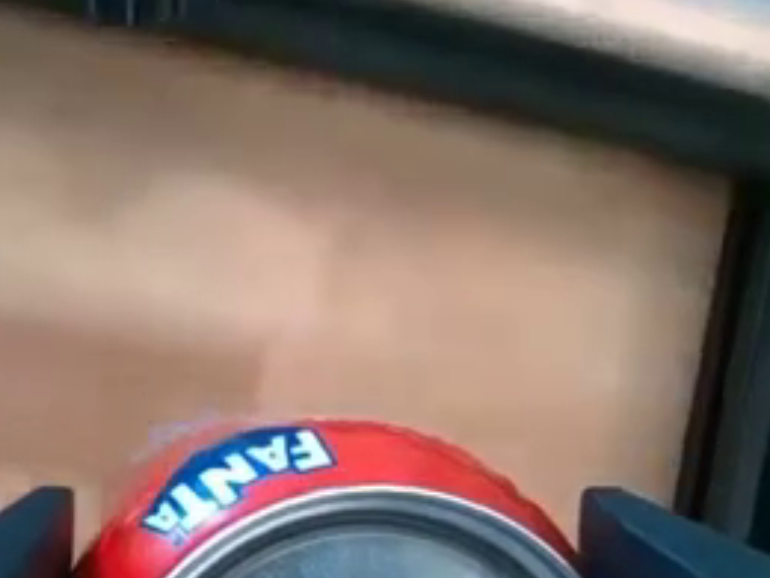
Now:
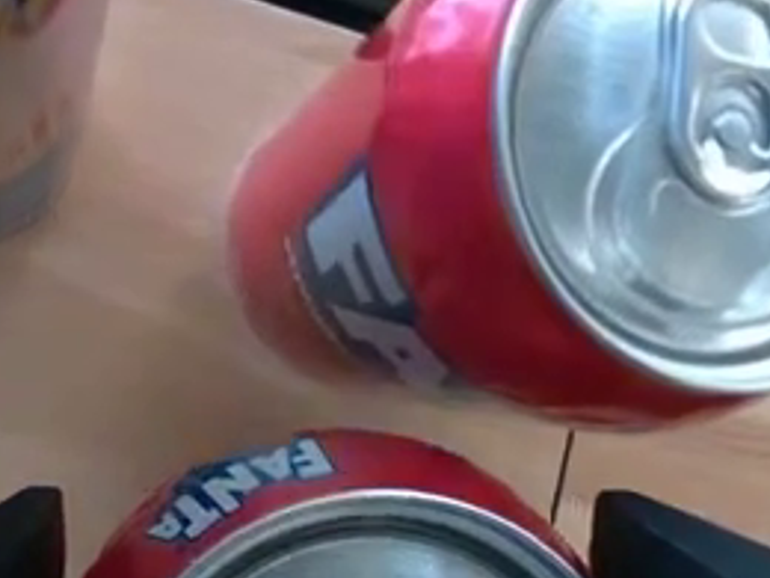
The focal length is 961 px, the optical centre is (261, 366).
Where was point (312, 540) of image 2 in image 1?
moved
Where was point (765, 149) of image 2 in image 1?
out of view
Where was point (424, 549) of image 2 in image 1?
moved
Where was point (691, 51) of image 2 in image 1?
out of view
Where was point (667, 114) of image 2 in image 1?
out of view
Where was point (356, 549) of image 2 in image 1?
moved
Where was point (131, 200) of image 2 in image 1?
out of view
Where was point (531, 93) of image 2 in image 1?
out of view
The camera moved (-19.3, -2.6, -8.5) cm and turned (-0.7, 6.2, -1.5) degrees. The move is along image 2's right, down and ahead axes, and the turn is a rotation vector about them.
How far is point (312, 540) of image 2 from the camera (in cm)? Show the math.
In image 1: it moved, so can't triangulate
Estimated depth: about 9.2 cm
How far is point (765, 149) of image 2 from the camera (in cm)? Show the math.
In image 1: out of view, so can't triangulate
Estimated depth: about 10.2 cm
